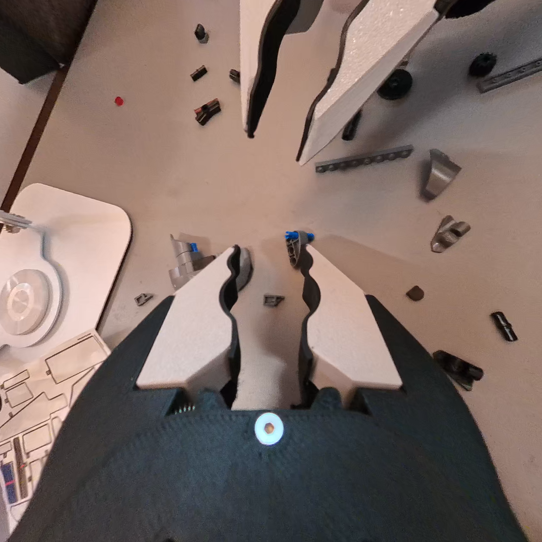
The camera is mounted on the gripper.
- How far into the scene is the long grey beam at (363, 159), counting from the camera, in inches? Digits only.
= 6.4
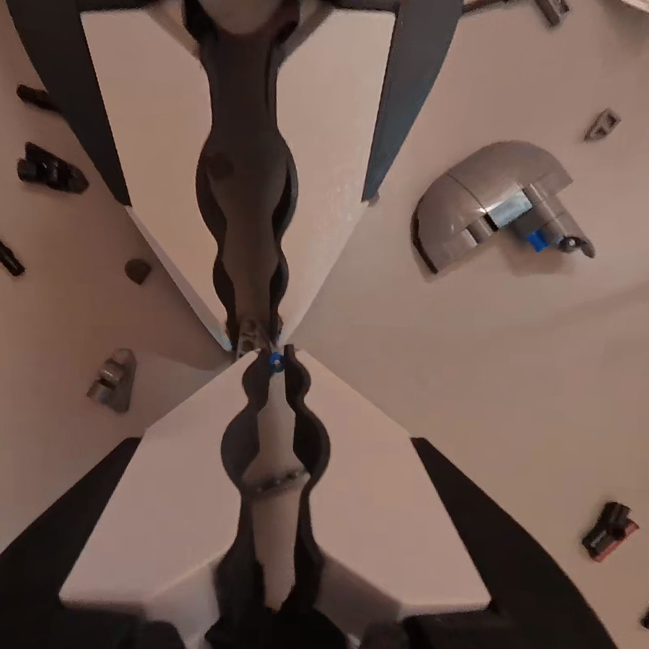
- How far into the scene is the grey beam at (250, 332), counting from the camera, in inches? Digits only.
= 6.7
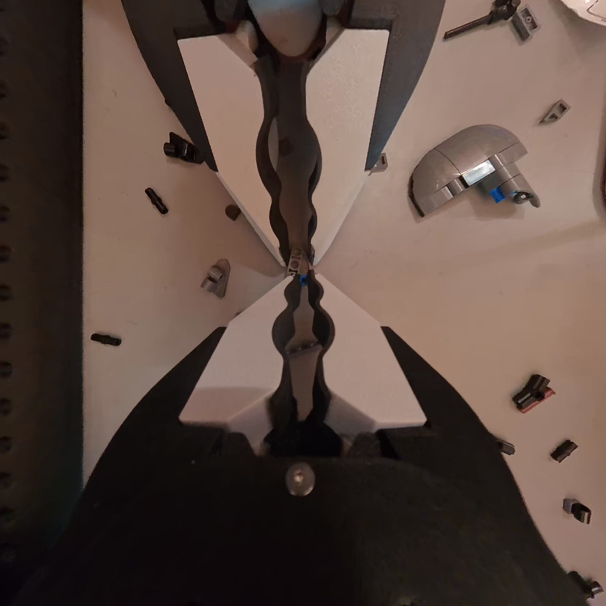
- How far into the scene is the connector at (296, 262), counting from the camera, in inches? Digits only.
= 6.2
